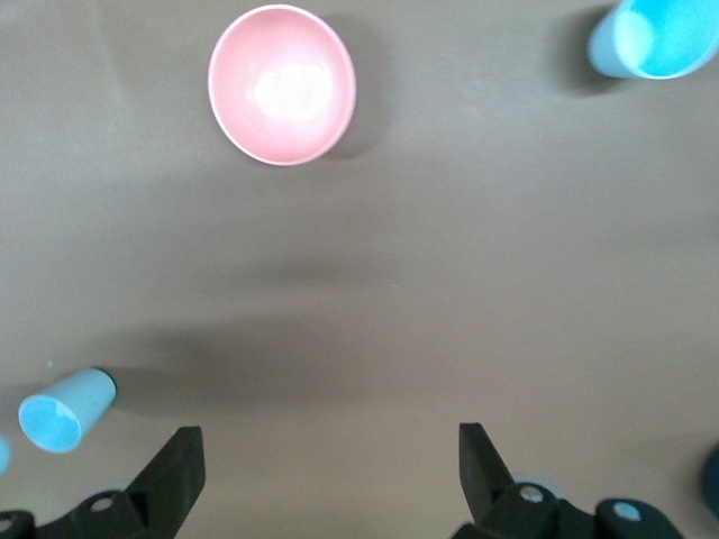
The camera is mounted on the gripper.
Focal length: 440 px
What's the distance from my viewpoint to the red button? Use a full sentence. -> I don't see a red button.
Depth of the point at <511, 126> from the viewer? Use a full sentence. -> The camera is separated from the point at <511, 126> by 16.8 inches.
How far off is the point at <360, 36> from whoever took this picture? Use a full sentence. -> The distance from the camera to the point at <360, 36> is 16.4 inches.
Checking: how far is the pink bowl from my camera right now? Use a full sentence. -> The distance between the lens and the pink bowl is 16.8 inches.
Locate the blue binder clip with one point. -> This image doesn't seem to have a blue binder clip in it.
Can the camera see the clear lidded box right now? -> no
